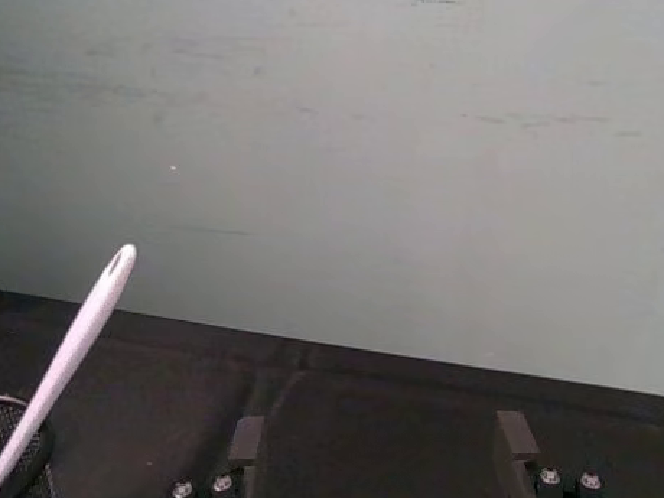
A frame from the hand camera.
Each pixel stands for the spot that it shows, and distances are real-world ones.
I want to know how far point <361, 436> is from point <240, 150>. ~47.5 cm
Give me the range from the camera to point <497, 162>. ~68.1 cm
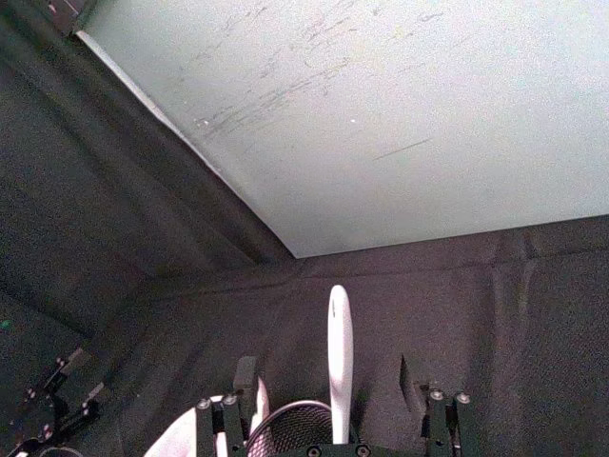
I want to know how far point <26, 340> is from point <284, 159>. ~66.1 cm
Give me the range from the camera to point <550, 173>. ~61.9 cm
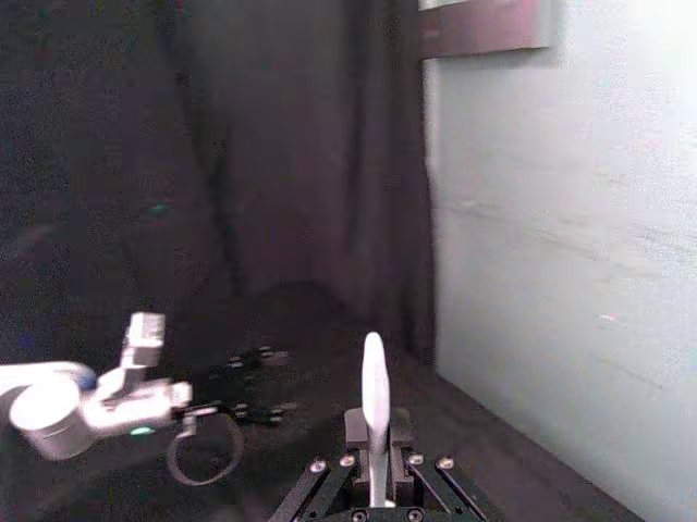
I want to know how far point <514, 295> is from point <363, 247>. ~35.9 cm
Give me the range from the camera to point <647, 114>. ~60.0 cm
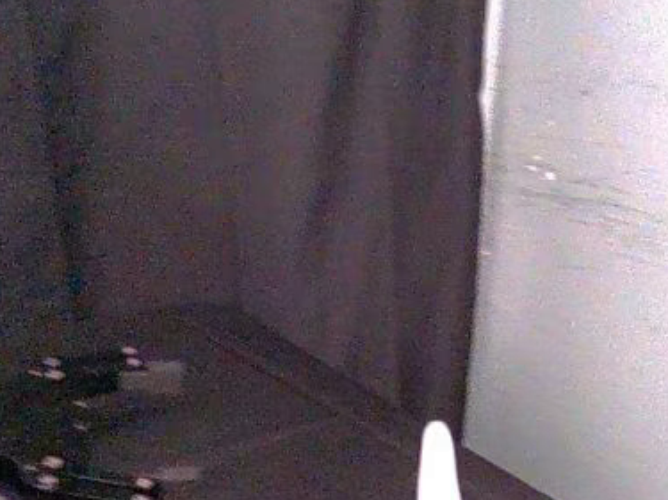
I want to know how far point <236, 194> is from point <264, 340>. ~18.3 cm
Give me the range from the camera to point <264, 340>. ~77.3 cm
